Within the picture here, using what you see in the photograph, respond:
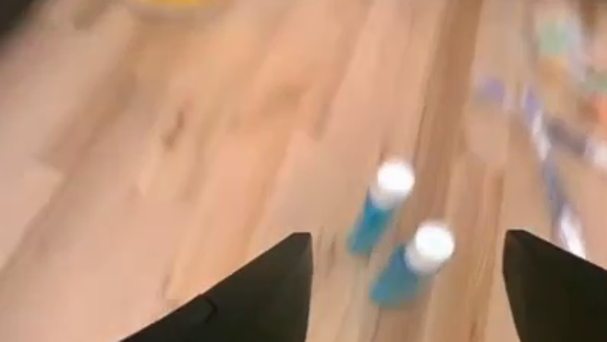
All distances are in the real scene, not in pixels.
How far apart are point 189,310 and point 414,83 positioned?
0.391 metres

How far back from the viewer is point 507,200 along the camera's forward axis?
0.383 meters

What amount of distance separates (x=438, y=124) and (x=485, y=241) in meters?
0.108

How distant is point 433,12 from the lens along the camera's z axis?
0.475 meters

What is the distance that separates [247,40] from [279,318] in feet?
1.246

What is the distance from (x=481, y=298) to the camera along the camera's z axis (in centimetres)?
34.3

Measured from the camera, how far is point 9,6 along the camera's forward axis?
0.406 m

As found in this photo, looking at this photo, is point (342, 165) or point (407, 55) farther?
point (407, 55)

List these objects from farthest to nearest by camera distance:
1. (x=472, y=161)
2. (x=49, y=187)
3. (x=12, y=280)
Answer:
(x=472, y=161) → (x=49, y=187) → (x=12, y=280)

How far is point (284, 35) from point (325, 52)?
0.127 feet

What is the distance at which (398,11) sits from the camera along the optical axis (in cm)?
47.0

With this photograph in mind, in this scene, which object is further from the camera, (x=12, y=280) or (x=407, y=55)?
(x=407, y=55)

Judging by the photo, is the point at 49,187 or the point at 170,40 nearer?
the point at 49,187

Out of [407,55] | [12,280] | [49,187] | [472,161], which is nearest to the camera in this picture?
[12,280]

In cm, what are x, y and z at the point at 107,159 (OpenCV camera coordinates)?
(-13.5, -0.8, 36.4)

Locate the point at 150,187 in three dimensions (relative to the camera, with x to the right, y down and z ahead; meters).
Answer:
(-0.104, 0.011, 0.358)

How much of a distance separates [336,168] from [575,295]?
31.2 cm

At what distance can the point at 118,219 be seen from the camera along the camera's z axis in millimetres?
345

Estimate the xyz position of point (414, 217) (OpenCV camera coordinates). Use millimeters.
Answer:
(84, 35, 368)

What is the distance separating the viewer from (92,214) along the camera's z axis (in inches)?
13.57

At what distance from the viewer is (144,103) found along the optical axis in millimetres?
389

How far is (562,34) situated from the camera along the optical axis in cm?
48.3

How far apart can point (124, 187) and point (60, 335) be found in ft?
0.325
